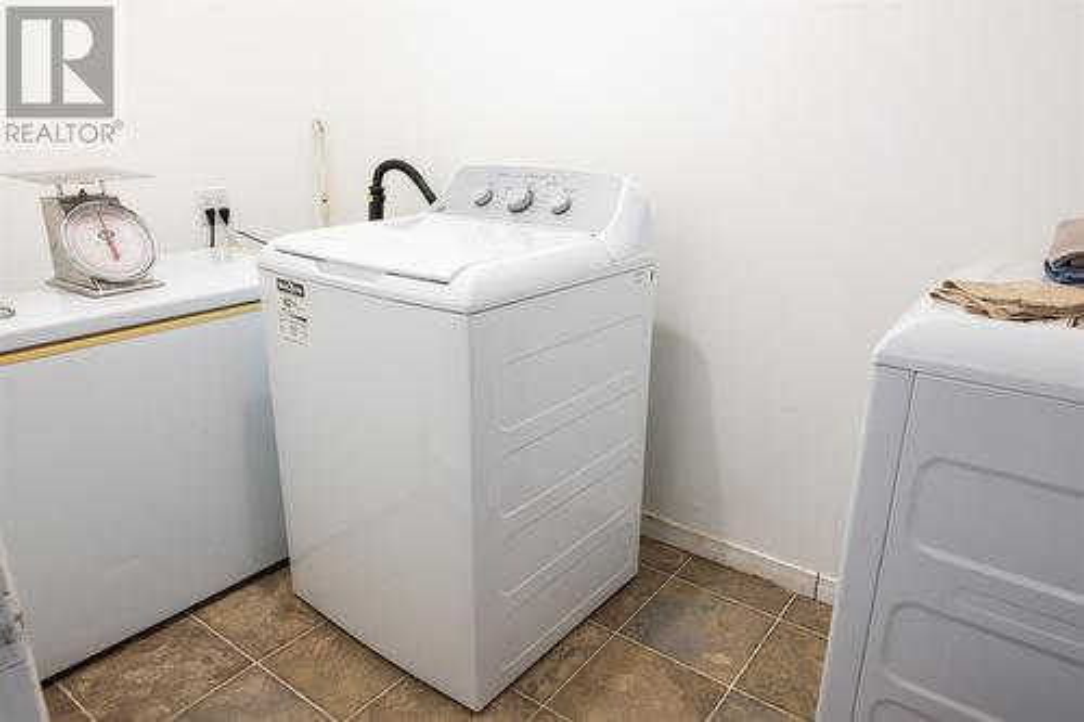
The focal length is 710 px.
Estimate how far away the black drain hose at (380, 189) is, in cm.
196.7
